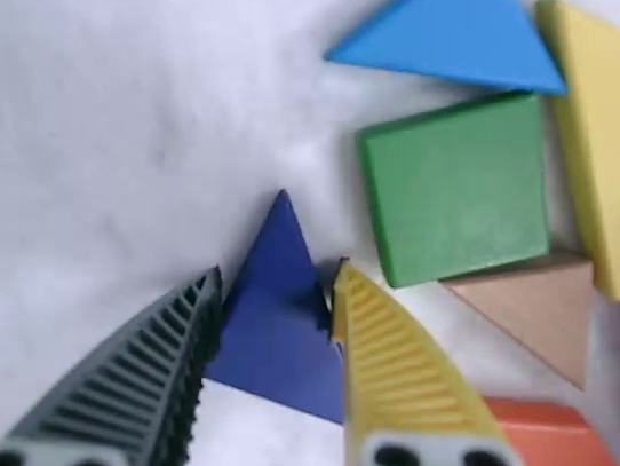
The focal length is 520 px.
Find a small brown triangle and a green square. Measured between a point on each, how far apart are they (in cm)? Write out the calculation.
Small brown triangle: at (539, 302), depth ≈ 11.3 cm
Green square: at (453, 174), depth ≈ 10.3 cm
Gap across the image ≈ 3.6 cm
Depth gap = 11.3 - 10.3 = 1.0 cm
Distance = √(gap across the image² + depth gap²) = √(3.6² + 1.0²) = 3.7 cm
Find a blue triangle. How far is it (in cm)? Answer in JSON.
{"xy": [460, 28], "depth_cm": 9.4}
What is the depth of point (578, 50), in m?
0.096
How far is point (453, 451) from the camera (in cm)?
7.6
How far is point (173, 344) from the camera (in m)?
0.100
